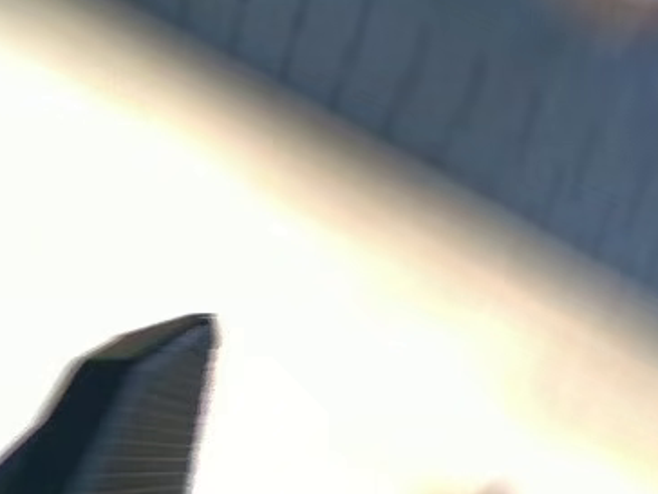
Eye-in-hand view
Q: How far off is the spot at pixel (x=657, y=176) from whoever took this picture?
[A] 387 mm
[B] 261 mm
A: [B] 261 mm
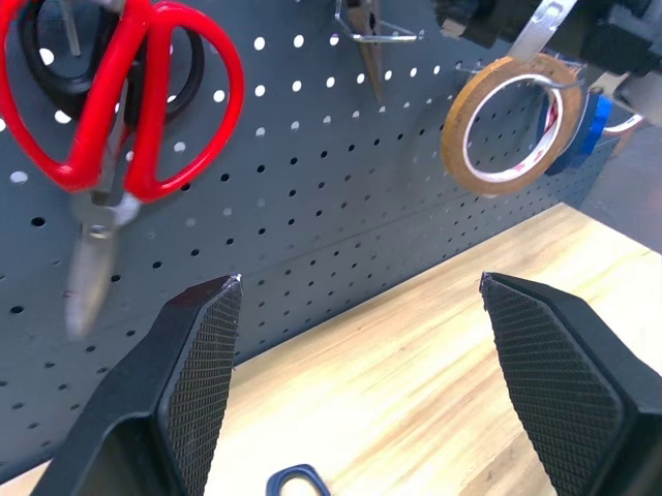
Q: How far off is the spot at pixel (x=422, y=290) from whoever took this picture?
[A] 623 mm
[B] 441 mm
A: [B] 441 mm
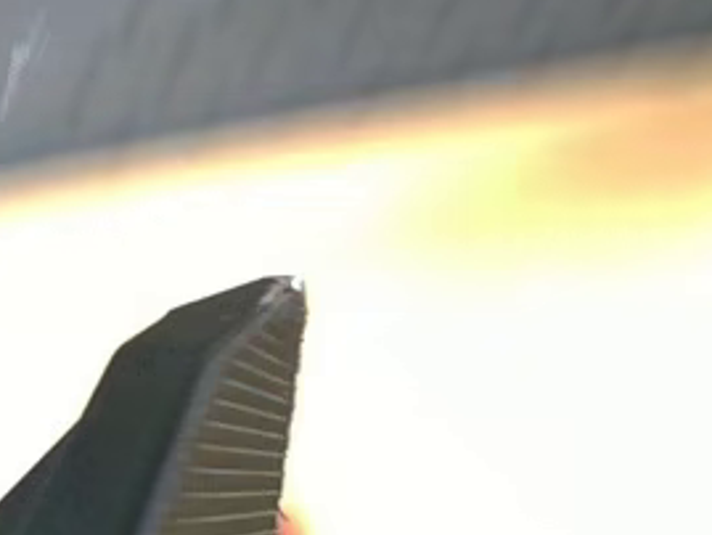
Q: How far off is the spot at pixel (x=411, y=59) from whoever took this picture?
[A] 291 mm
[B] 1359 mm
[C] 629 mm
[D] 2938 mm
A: [A] 291 mm
